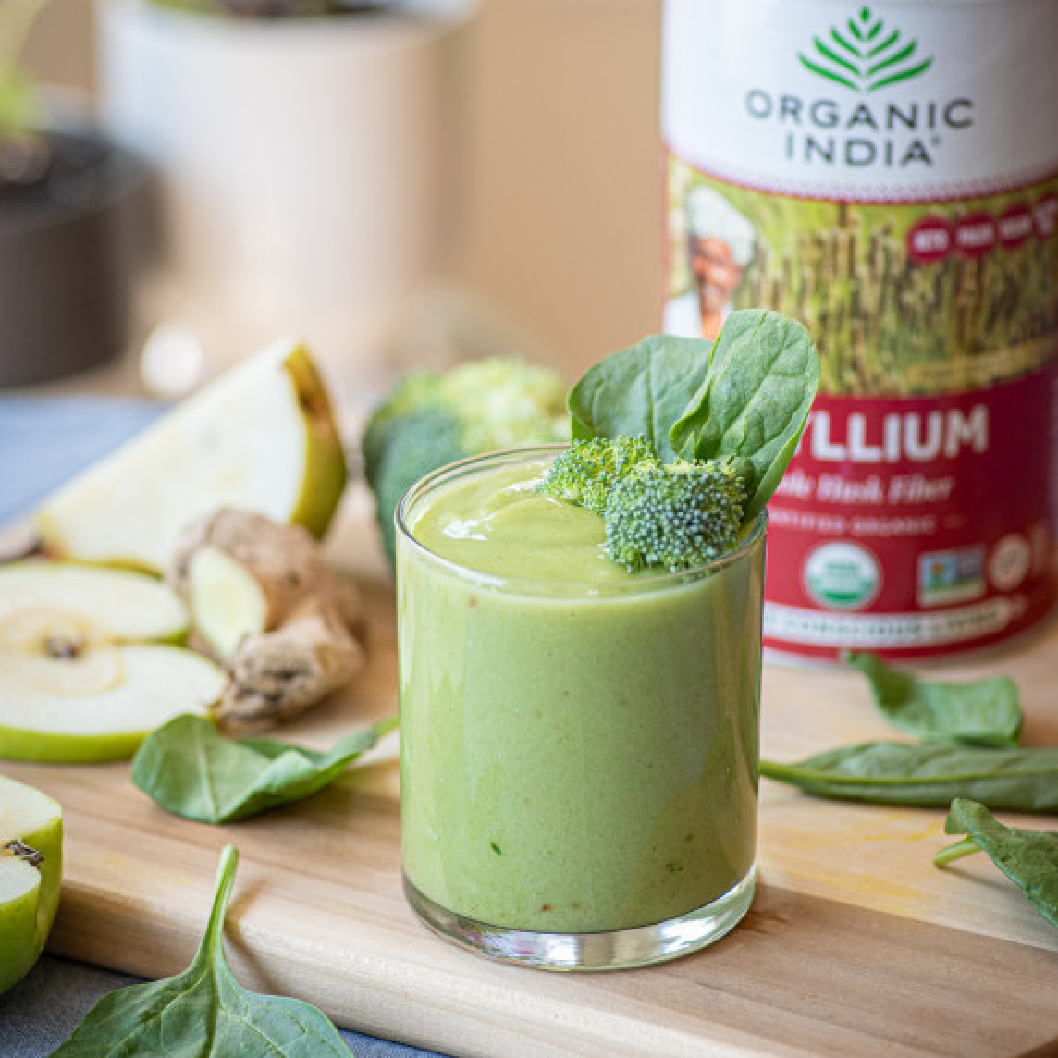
Input: Which object has the greater depth, the ginger root at (267, 615) or the glass of green smoothie at (596, 659)?
Output: ginger root
Input: Give me the range from the camera to the broccoli floret garnish at (457, 424). Give it in centimeters. Number only.
Output: 70.7
Input: Can you tell how far the green apple at (208, 467) is from the camera? Give it in centimeters. Number only.
Output: 72.2
Input: camera to the spot at pixel (1025, 413) distance pls
Give it in centimeters. Number only.
Output: 66.9
Input: how far away is the glass of green smoothie at (596, 659) from the spot at pixel (1025, 413)
Give it in centimeters. Number only.
Output: 17.5
Input: What's the z-distance of the spinach leaf garnish at (237, 768) from the camera? Give it in centimeters. Number only.
Output: 61.7
